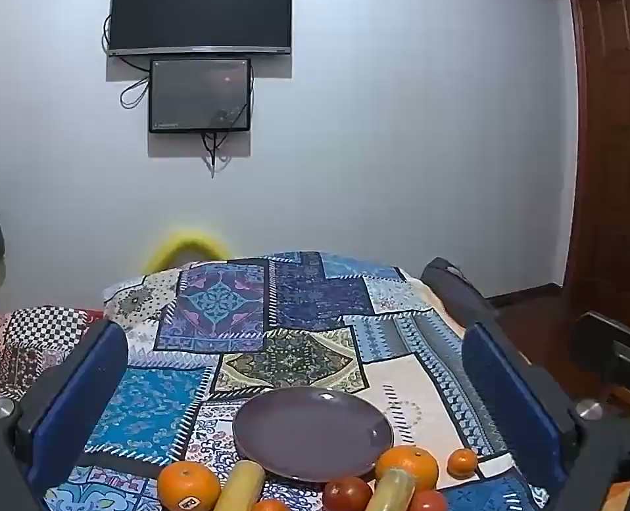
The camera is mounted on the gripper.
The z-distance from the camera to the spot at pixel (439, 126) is 177 cm.
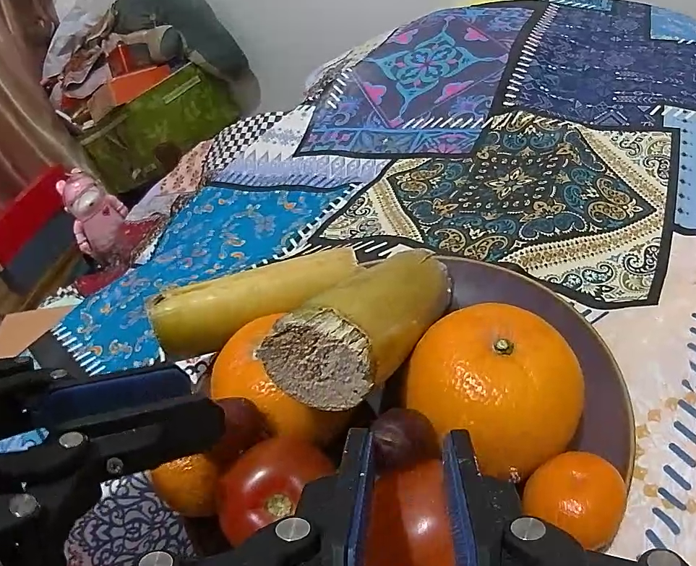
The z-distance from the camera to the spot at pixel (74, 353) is 31 cm.
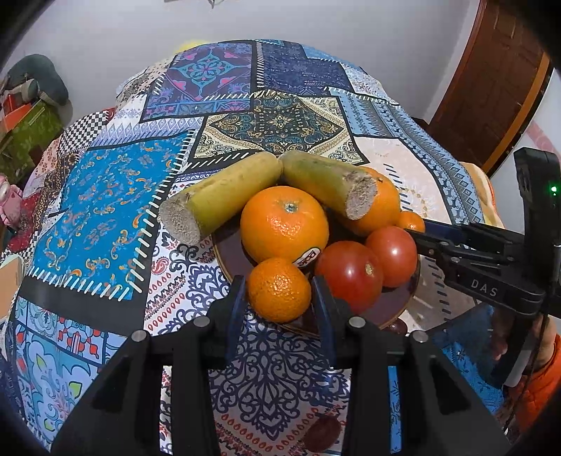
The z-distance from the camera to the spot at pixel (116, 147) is 27 cm.
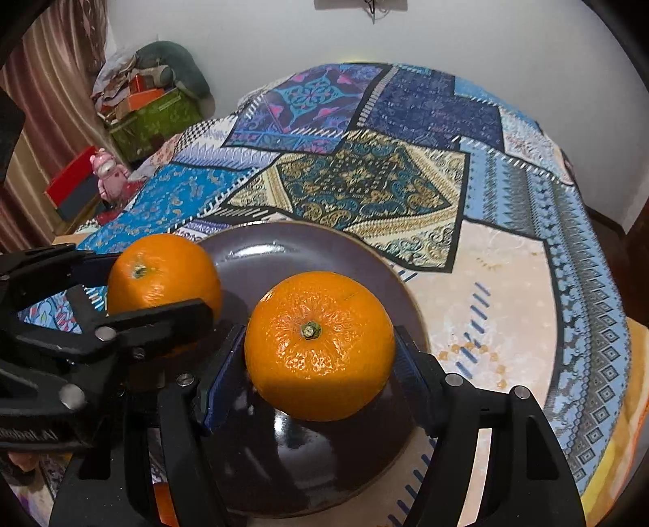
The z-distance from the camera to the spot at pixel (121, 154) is 110 cm.
